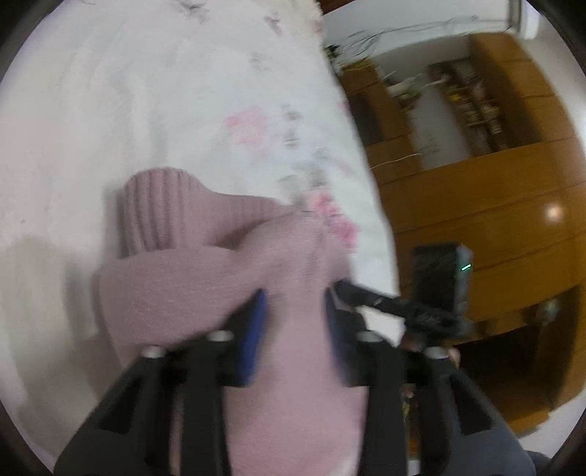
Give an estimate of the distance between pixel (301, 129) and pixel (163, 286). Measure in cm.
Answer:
34 centimetres
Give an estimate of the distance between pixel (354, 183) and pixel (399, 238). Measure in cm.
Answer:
111 centimetres
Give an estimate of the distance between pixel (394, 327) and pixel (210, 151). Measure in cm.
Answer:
62 centimetres
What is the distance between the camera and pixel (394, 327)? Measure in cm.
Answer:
57 centimetres
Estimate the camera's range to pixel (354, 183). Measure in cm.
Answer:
52 centimetres
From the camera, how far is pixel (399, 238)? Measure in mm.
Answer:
1452 millimetres
